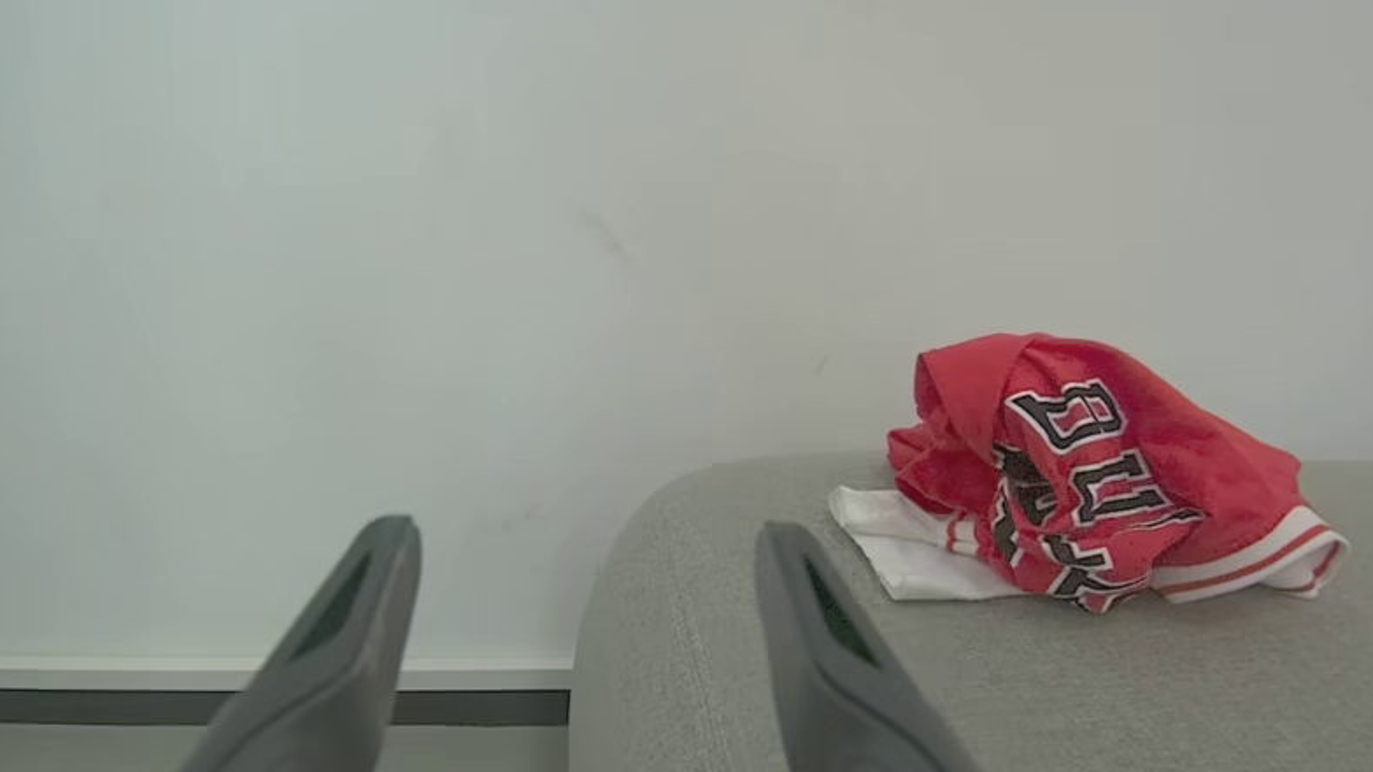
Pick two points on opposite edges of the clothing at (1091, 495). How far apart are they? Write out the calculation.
Real size ≈ 10.3 cm
Opposite edges: (1084, 607), (1102, 344)
Size in pixels = √((1102 − 1084)² + (607 − 344)²) = 264 px
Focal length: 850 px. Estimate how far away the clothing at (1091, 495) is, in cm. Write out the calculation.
Depth = focal length × real size / size in pixels = 850 × 10.3 / 264 = 33.2 cm
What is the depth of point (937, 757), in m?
0.072
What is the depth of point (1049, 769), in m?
0.274
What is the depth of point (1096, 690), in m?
0.299
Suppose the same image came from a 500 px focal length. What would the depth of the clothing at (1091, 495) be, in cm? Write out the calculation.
Depth = focal length × real size / size in pixels = 500 × 10.3 / 264 = 19.5 cm
